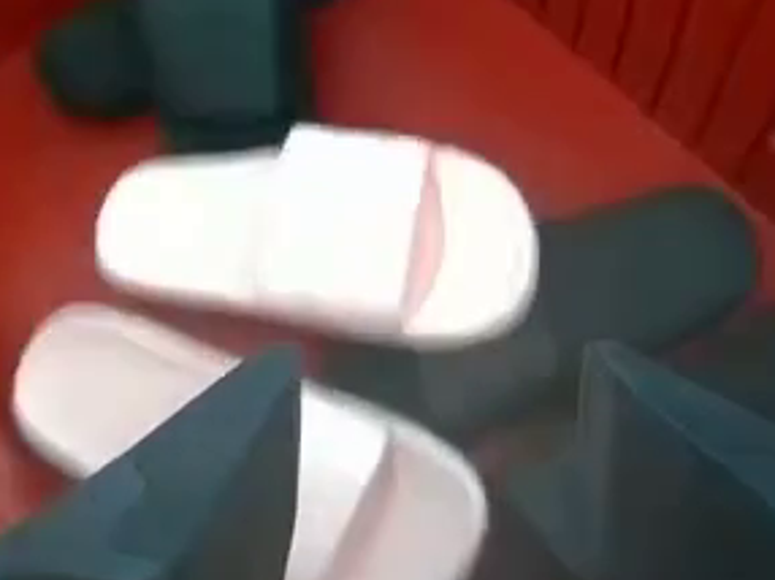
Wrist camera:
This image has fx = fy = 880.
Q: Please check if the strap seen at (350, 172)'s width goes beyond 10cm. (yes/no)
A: no
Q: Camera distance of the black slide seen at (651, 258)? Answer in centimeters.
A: 44.7cm
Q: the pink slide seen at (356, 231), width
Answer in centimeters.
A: 9.7cm
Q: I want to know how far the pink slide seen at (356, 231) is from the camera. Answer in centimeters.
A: 41.7cm
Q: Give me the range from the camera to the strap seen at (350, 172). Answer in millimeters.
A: 432mm
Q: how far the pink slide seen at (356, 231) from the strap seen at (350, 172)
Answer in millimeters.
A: 33mm
